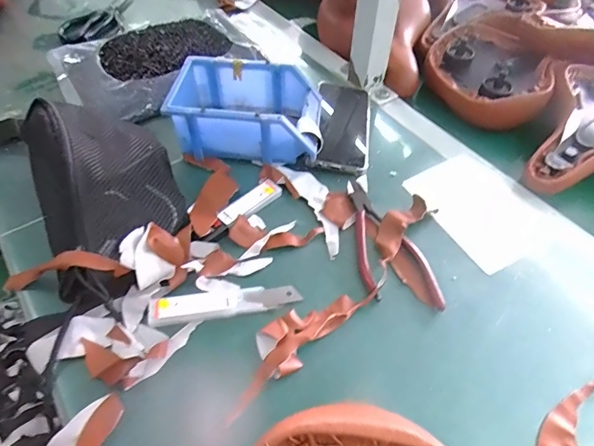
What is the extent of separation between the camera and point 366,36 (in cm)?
58.0

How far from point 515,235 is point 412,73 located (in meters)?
0.303

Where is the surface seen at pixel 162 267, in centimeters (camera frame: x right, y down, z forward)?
(-13.0, 4.3, 41.1)

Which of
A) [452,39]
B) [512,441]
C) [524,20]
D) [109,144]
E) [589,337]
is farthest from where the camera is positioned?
[452,39]

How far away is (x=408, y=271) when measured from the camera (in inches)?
17.09

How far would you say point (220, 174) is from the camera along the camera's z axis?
515 millimetres

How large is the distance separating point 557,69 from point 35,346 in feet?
2.428

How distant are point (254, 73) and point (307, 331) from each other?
1.163ft

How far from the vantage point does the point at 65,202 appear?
17.11 inches

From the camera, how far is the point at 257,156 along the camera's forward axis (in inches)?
21.26

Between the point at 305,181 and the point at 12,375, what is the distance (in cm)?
77.2

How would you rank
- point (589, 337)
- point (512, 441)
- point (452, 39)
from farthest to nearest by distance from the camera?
point (452, 39)
point (589, 337)
point (512, 441)

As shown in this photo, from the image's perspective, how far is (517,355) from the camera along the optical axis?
0.388 metres

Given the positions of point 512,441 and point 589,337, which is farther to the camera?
point 589,337

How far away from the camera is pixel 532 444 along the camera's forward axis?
13.39 inches

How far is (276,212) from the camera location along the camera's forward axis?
48.4 centimetres

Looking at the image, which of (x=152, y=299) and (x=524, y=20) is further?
(x=524, y=20)

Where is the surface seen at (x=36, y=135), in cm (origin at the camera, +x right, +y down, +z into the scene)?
(-30.5, -10.2, 49.6)

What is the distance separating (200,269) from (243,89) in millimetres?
281

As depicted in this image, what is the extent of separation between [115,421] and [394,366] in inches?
9.42

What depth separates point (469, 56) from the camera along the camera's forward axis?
0.643m

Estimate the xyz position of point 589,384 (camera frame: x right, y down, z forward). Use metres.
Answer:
(0.257, 0.142, 0.370)

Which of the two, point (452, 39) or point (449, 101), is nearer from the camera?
point (449, 101)
